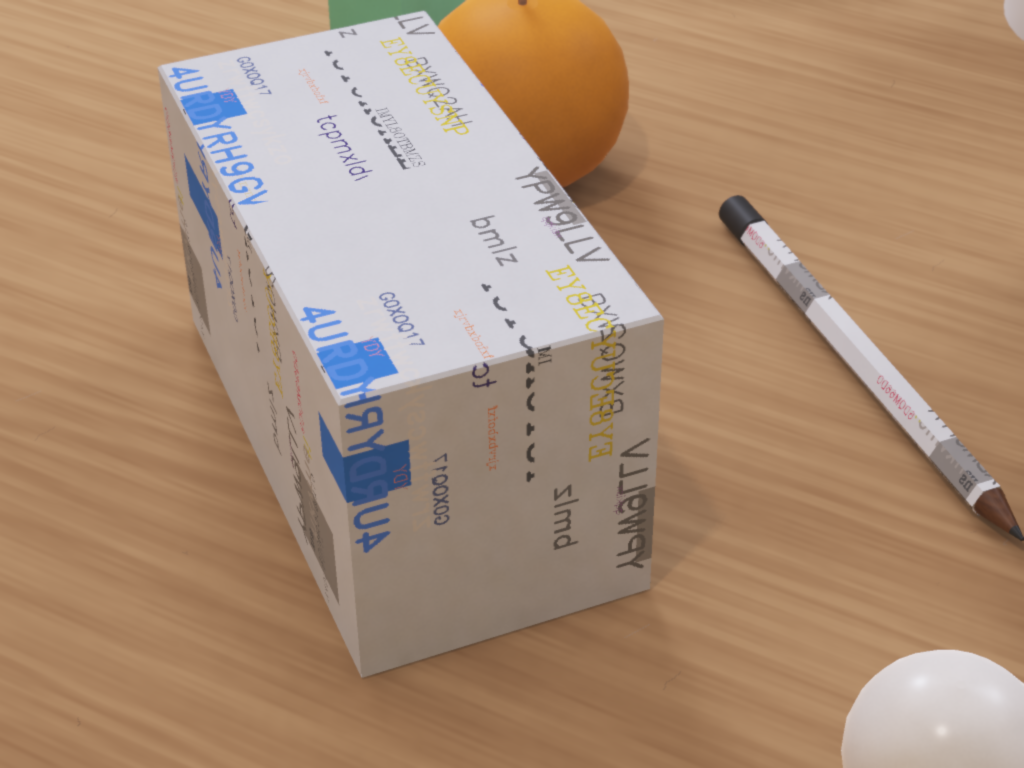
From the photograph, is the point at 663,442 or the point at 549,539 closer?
the point at 549,539

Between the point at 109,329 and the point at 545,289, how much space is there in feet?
0.534

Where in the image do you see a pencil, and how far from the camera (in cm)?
(871, 366), 48.6 cm

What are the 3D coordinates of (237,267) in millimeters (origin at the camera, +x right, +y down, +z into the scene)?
(-61, -26, 433)

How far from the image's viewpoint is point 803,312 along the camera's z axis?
20.17 inches

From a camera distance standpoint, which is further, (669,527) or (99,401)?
(99,401)

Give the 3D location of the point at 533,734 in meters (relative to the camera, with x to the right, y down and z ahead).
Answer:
(0.004, 0.073, 0.407)

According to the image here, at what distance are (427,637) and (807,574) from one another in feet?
0.291

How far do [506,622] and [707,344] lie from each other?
114mm

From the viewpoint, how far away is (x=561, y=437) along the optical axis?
0.398 m

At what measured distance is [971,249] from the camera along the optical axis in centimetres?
53.8

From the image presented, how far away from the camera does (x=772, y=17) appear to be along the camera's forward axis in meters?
0.638

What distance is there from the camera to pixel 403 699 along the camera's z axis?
0.415 m

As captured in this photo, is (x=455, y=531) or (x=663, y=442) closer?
(x=455, y=531)

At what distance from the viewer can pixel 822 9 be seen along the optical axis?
642 mm

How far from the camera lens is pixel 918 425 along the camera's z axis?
0.470 m

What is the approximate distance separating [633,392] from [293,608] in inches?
3.74

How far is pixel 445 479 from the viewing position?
393mm
